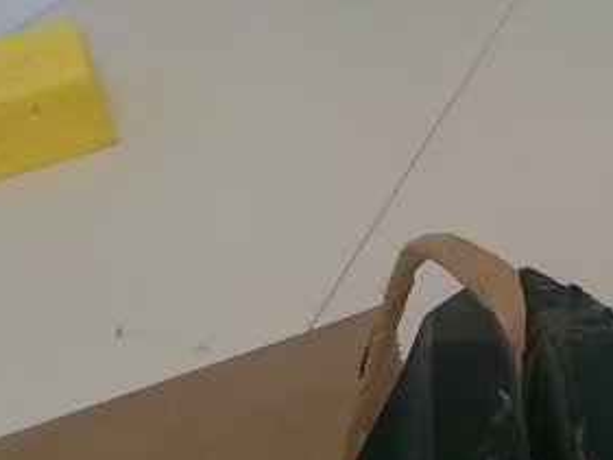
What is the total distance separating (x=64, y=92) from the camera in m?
0.544

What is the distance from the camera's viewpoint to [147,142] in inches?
22.29

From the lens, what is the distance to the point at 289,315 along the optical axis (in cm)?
41.3

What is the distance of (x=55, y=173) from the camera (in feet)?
1.840

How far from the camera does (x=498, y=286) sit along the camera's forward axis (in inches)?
3.45
